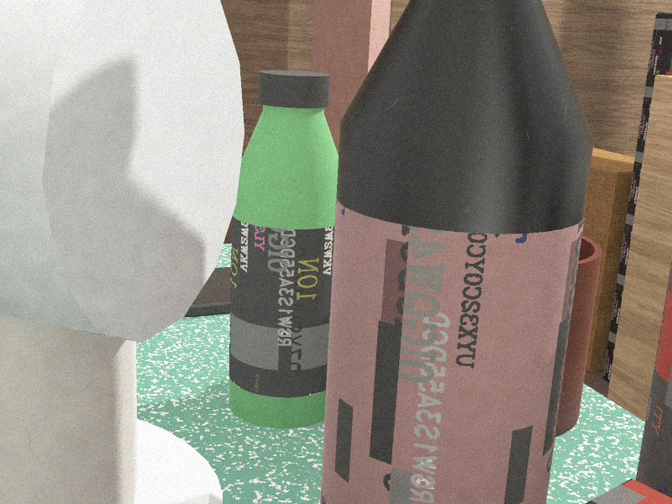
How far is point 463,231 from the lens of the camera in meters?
0.21

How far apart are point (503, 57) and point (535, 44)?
0.01 metres

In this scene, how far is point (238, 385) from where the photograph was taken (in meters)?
0.38

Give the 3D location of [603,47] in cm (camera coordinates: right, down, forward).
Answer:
(92.1, -70.4, 292.6)

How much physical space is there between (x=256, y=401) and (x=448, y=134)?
20.5 centimetres

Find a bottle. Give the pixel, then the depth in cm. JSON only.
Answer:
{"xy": [283, 256], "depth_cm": 35.5}

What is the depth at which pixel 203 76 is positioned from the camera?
8.78 inches

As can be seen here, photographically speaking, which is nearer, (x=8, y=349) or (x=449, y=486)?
(x=8, y=349)

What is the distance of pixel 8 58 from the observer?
16.9 centimetres

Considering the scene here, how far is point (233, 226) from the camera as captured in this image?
0.37 metres

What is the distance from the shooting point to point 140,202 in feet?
0.66

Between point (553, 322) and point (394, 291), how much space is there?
0.04 meters

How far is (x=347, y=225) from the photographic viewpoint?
0.749 ft

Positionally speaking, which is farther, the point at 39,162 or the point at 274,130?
the point at 274,130

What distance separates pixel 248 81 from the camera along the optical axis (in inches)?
117.88

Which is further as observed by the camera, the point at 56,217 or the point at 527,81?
the point at 527,81

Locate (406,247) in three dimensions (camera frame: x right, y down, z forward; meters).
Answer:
(0.018, -0.001, 0.213)
